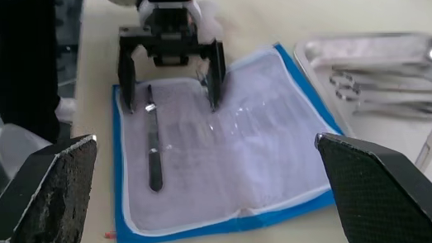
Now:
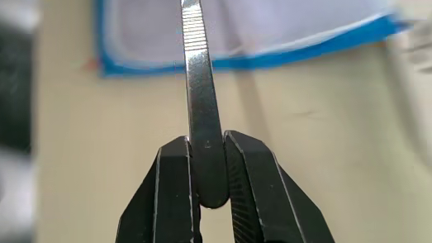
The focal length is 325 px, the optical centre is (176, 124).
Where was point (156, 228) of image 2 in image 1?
on the gripper
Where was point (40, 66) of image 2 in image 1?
hidden
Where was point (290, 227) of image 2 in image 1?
on the gripper
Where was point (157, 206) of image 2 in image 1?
on the gripper
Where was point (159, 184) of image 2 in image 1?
on the gripper
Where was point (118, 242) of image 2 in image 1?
on the gripper
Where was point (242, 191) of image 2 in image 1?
on the gripper
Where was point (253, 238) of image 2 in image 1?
on the gripper
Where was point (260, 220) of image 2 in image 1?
on the gripper
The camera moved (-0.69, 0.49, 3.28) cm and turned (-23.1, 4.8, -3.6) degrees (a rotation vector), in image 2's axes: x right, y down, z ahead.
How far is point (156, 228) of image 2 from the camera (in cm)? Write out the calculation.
Match in image 1: it moves with the camera, so can't triangulate
Estimated depth ≈ 6.2 cm
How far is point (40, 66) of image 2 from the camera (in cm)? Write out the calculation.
Match in image 1: hidden, so can't triangulate
Estimated depth ≈ 19.7 cm
